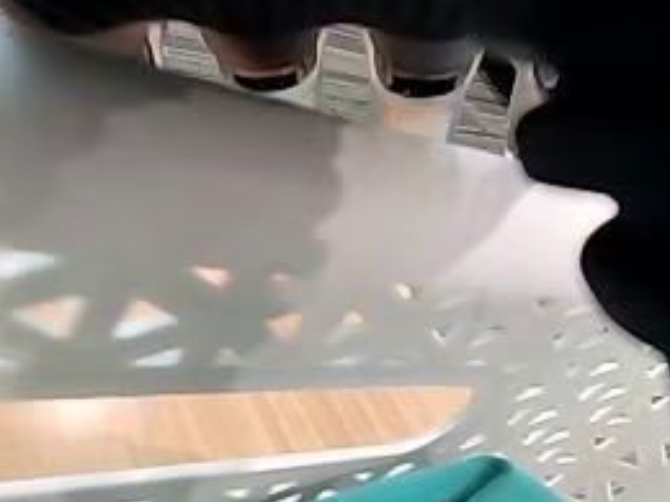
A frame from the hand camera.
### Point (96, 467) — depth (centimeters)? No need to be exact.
roughly 12cm

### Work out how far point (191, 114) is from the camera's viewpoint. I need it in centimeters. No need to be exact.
roughly 8cm

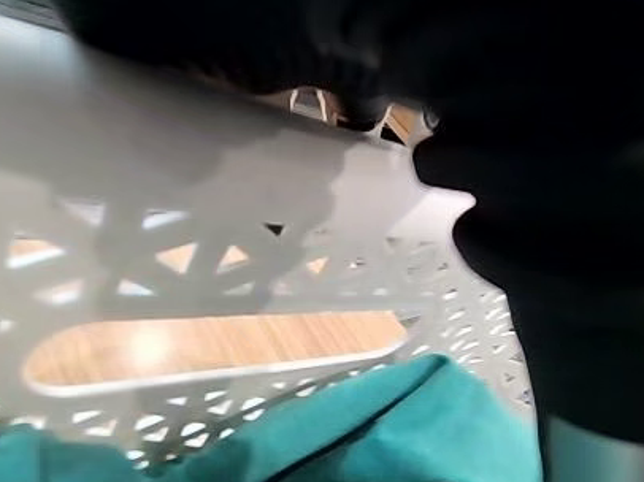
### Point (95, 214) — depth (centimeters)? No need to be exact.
roughly 8cm

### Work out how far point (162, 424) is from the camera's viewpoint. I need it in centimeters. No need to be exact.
roughly 12cm

